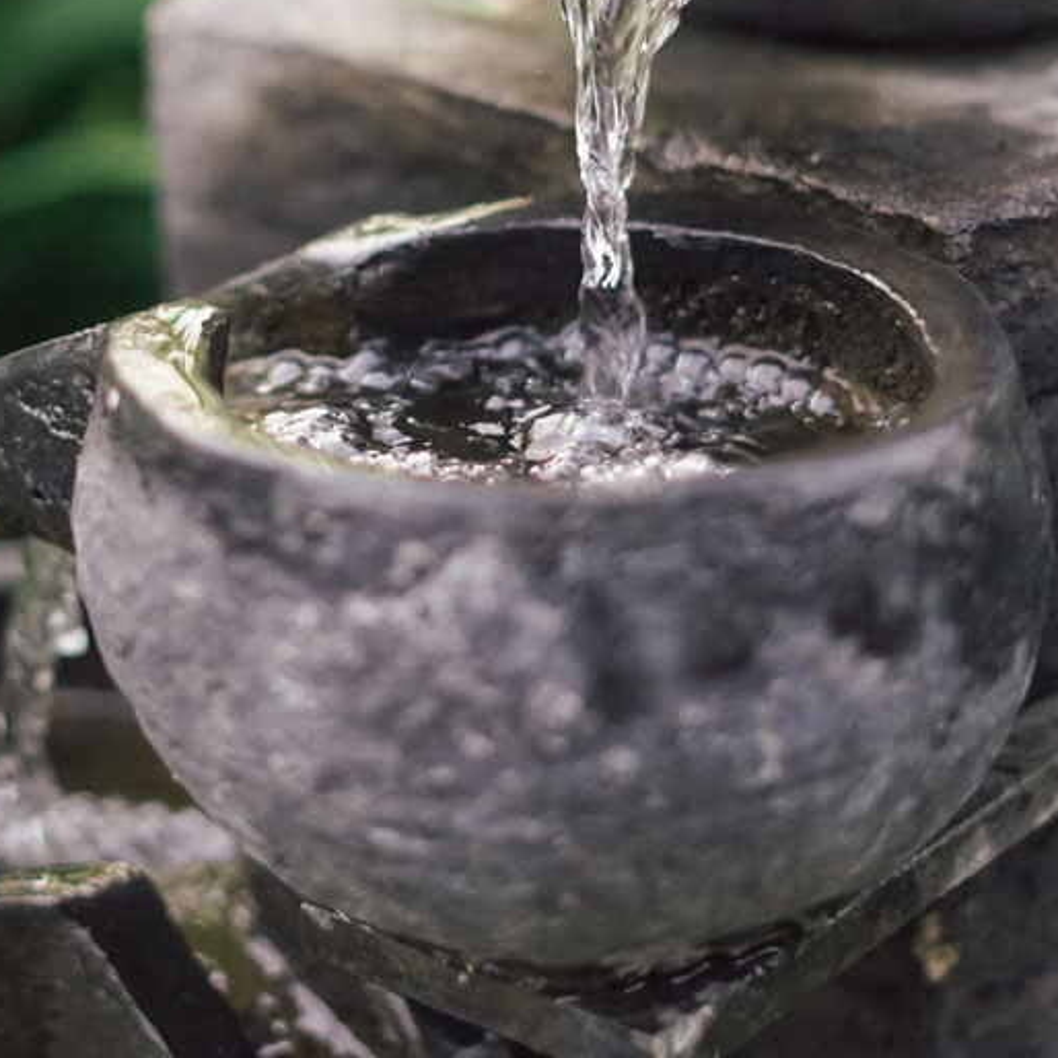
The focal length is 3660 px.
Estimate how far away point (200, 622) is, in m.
0.57
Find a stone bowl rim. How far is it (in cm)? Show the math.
Position in the image: (828, 464)
Endpoints: (101, 375), (1009, 361)
Span in pixels = sqrt((1009 - 101)**2 + (375 - 361)**2) = 908 px
Real span ~ 14.6 cm
Distance from the camera = focal length * real span / span in pixels = 3660 * 14.6 / 908 = 58.9 cm
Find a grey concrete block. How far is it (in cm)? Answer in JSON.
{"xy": [900, 145], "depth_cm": 69.1}
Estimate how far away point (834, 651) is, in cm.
55.2
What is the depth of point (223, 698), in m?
0.57
